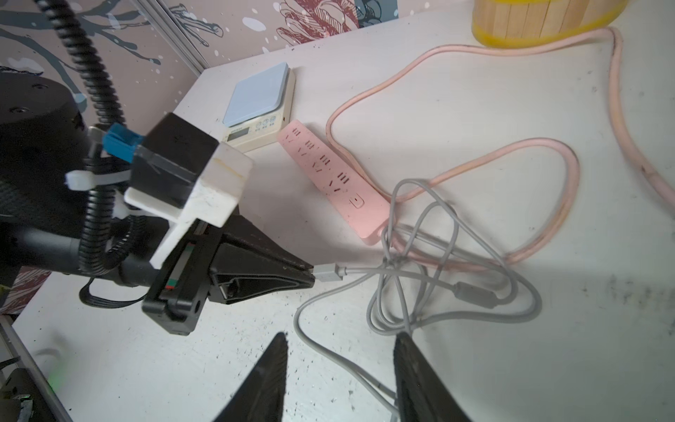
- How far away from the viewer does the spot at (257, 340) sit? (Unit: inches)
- 9.9 in.
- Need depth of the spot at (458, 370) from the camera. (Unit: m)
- 0.181 m.
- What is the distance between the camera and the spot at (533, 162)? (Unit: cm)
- 23.1 cm.
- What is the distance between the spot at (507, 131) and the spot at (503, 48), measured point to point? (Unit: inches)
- 5.2 in.
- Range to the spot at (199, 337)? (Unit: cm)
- 28.2 cm.
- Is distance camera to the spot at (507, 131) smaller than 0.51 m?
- Yes.
